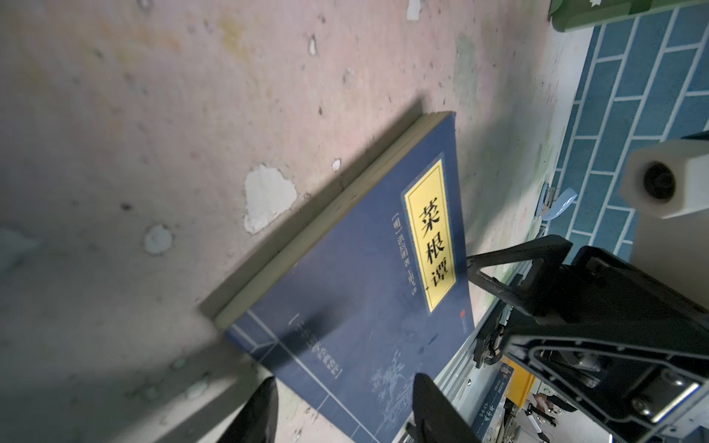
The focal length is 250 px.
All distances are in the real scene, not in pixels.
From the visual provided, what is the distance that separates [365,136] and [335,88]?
23 mm

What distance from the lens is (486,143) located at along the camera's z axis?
8.06 inches

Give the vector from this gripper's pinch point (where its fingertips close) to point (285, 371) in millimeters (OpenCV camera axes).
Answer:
(-22, -6, 0)

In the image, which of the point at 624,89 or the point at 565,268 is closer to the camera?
the point at 565,268

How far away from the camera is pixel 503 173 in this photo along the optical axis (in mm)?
263

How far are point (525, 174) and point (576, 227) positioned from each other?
0.388 m

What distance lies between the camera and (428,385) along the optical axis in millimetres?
84

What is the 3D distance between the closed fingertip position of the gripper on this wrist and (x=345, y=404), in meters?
0.041

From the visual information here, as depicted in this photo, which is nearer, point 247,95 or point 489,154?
point 247,95

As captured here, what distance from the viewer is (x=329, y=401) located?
11.7cm

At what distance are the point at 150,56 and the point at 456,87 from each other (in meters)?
0.151

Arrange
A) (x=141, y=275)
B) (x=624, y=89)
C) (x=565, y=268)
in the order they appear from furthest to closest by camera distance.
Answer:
(x=624, y=89) → (x=565, y=268) → (x=141, y=275)

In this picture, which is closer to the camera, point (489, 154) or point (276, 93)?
point (276, 93)

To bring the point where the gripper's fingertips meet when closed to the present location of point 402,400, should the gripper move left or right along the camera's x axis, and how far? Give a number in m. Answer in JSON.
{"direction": "right", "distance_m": 0.041}

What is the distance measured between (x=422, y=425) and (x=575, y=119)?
694 mm

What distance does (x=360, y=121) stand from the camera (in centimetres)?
10.1

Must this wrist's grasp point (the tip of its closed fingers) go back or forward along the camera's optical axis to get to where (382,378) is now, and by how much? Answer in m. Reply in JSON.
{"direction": "forward", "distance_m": 0.049}

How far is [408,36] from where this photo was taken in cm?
10.8

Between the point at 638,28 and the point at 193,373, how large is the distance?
749 millimetres

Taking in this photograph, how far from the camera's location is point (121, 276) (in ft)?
0.197

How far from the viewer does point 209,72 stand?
62 millimetres

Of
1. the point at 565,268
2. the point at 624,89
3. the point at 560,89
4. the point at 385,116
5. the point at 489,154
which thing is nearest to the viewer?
the point at 385,116

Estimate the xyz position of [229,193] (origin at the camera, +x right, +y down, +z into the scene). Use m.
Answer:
(-0.034, -0.013, 0.073)

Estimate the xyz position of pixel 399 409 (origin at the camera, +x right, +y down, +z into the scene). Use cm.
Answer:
(3.8, 10.8, 17.2)

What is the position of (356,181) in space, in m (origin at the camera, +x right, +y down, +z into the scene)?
(0.005, -0.024, 0.106)

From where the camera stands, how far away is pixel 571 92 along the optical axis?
0.412m

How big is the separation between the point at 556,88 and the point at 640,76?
27.9 centimetres
